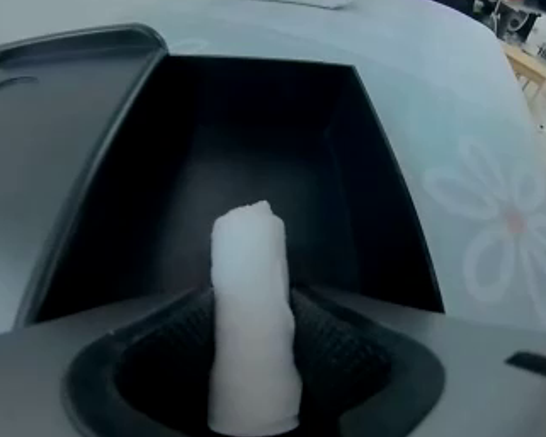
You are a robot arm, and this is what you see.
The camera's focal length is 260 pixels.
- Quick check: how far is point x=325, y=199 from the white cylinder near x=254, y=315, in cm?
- I get 8.9 centimeters.
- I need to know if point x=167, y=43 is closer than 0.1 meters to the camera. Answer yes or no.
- No
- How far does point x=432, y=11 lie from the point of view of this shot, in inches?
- Point x=432, y=11 sits about 14.9 inches away.
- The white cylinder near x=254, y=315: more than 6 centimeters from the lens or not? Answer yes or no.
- Yes
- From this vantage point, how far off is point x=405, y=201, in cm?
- 10.4 centimeters.
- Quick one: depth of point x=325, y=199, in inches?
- It's 6.3 inches away.
